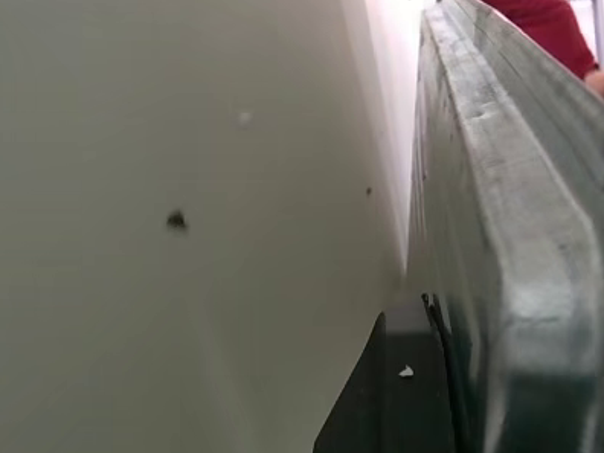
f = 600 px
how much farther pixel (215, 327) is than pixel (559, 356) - 5.6 cm.
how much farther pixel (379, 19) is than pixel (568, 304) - 20.1 cm.
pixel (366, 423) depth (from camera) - 6.6 cm.
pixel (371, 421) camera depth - 6.6 cm.
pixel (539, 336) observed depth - 6.1 cm.
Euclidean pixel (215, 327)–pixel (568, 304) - 7.2 cm.
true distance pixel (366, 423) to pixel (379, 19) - 22.7 cm.
